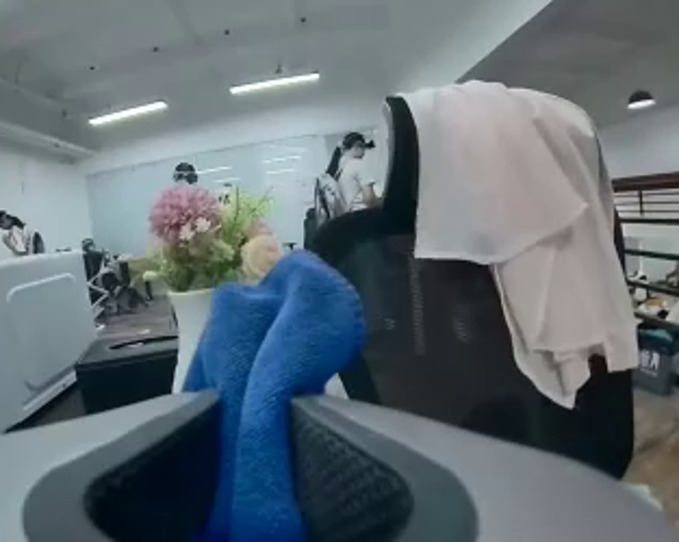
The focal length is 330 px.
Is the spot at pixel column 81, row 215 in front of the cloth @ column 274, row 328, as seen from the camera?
no
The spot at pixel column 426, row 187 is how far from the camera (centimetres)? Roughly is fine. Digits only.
34
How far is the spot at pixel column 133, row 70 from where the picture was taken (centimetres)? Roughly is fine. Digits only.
387
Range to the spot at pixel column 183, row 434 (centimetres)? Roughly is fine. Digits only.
6
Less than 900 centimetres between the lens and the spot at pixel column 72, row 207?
yes
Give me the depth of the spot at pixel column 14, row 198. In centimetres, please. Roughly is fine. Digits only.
311
